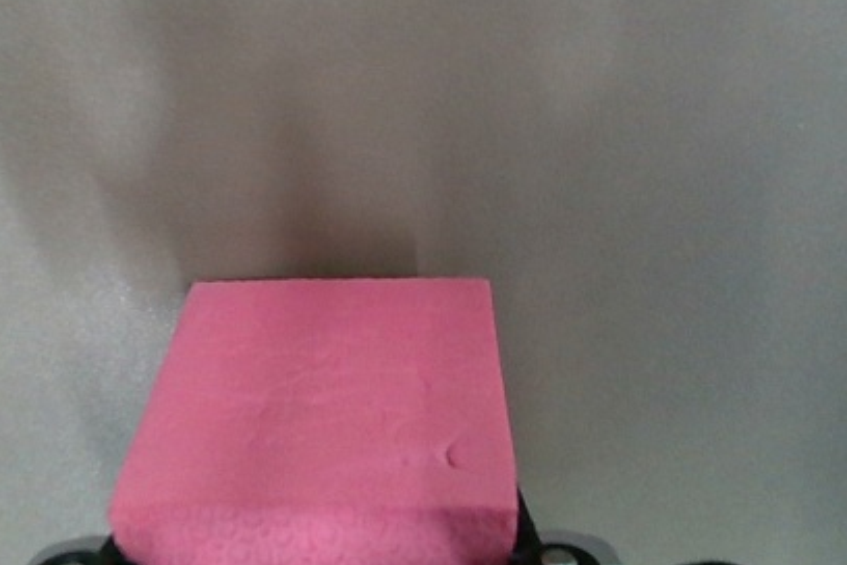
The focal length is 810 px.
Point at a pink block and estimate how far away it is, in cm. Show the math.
Location: (316, 497)
Endpoints: (119, 483), (513, 483)
Apparent size = 513 - 119 = 394 px
Real size ≈ 5.4 cm
Distance = focal length * real size / apparent size = 810 * 5.4 / 394 = 11.1 cm
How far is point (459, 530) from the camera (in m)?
0.11
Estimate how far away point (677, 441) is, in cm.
19.6
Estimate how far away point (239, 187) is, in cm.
15.7
